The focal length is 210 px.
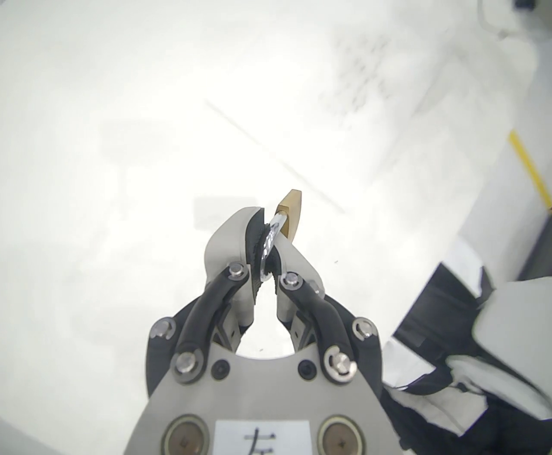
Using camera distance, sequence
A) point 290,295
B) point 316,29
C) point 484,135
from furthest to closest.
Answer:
point 484,135 → point 316,29 → point 290,295

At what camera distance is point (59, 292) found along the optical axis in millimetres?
185

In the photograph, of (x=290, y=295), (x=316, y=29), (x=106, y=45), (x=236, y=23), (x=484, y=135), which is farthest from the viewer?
(x=484, y=135)

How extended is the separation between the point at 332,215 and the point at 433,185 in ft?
0.55

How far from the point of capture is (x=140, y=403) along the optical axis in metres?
0.21

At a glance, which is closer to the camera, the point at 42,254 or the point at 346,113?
the point at 42,254

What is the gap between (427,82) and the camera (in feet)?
0.87

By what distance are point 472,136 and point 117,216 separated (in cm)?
49.3

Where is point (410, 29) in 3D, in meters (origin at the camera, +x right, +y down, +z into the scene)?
(0.192, -0.270, 0.253)

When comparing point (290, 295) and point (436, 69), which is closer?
point (290, 295)

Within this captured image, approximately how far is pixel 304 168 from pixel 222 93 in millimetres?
115

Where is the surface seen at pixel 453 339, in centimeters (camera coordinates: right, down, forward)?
(63.6, 38.0, 66.7)

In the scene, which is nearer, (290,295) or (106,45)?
(290,295)

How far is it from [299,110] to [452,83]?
25.6 cm

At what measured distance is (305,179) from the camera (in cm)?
23.6

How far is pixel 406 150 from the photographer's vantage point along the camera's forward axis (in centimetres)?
26.7

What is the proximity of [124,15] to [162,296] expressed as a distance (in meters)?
0.28

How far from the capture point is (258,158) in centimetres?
22.0

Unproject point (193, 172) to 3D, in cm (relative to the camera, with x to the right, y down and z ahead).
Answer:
(-7.5, -5.7, 20.6)

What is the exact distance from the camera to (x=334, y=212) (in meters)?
0.25

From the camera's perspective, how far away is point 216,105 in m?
0.21

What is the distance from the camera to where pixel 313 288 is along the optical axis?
89mm

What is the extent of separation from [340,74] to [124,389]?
1.397ft
